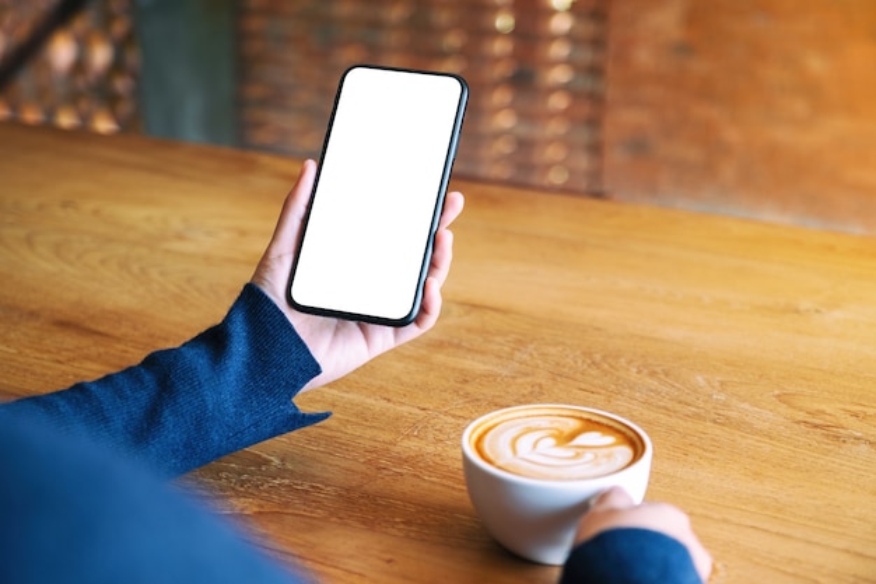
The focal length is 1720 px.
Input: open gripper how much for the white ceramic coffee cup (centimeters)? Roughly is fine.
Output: roughly 9cm
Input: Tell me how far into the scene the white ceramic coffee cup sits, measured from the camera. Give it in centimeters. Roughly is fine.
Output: roughly 81cm
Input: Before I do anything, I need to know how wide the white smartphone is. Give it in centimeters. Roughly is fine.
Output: roughly 7cm
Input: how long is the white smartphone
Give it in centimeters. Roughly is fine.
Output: roughly 15cm
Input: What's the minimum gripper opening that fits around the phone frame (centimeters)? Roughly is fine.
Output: roughly 7cm
